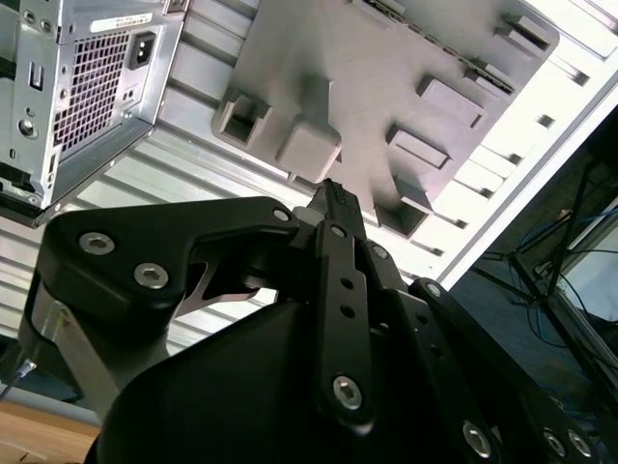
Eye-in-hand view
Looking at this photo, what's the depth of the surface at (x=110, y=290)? 0.070 meters.
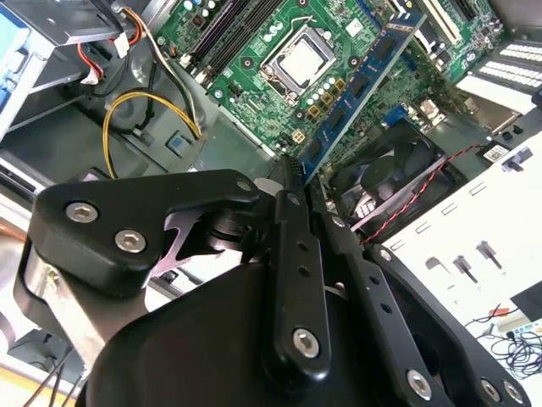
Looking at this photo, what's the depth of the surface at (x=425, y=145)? 0.262 meters.
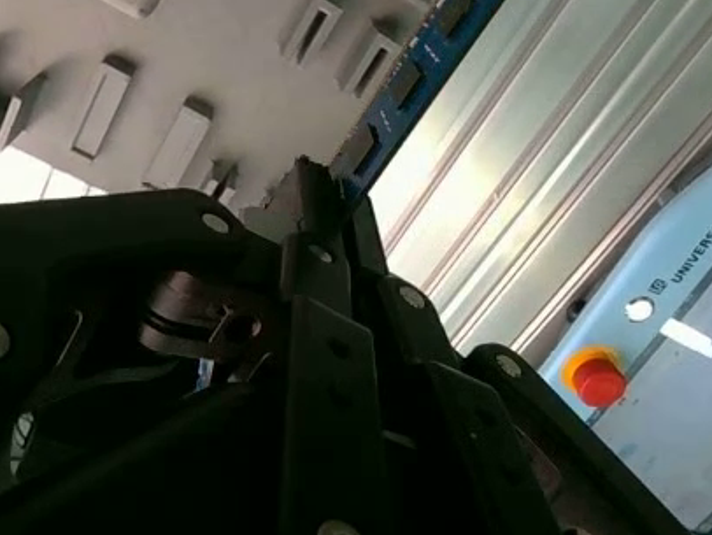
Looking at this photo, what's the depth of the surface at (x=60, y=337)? 0.092 meters.
